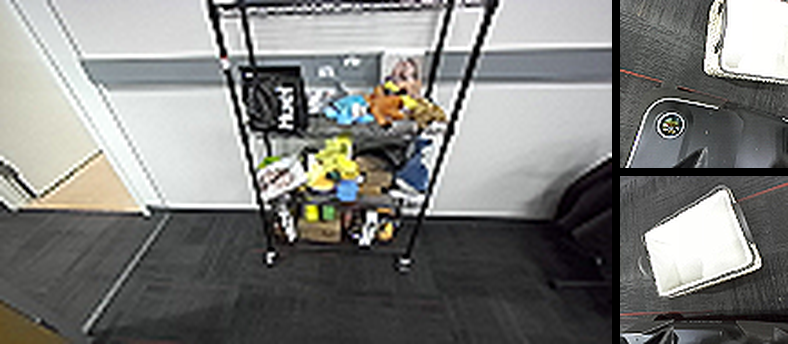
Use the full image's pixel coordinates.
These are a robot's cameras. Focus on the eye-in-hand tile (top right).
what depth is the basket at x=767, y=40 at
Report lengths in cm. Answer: 69.9
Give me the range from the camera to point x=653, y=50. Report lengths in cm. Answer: 60.9
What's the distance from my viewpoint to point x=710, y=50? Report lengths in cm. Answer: 58.8
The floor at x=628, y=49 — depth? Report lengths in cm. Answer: 59.0
